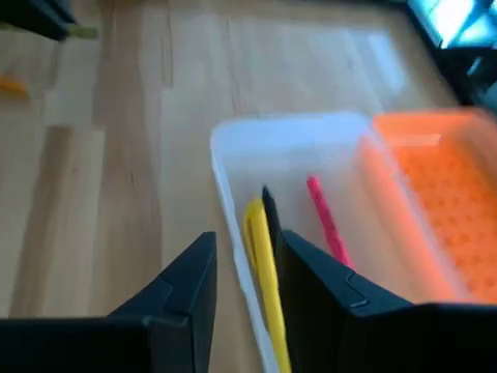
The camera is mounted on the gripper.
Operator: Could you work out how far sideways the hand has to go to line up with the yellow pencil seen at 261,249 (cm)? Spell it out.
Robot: Two centimetres to the right
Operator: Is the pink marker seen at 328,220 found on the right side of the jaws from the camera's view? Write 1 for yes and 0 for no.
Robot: 1
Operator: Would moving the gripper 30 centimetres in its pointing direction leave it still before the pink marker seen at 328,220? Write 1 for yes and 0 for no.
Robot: 0
